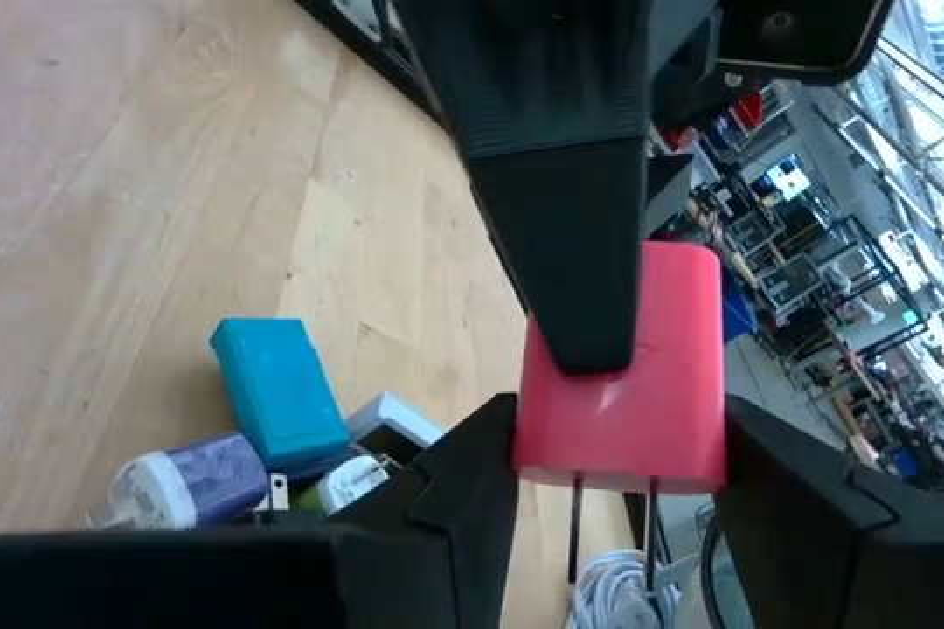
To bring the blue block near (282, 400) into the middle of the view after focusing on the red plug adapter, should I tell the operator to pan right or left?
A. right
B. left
B

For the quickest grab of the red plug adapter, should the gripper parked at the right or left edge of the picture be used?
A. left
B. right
B

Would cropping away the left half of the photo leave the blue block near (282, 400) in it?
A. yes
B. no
B

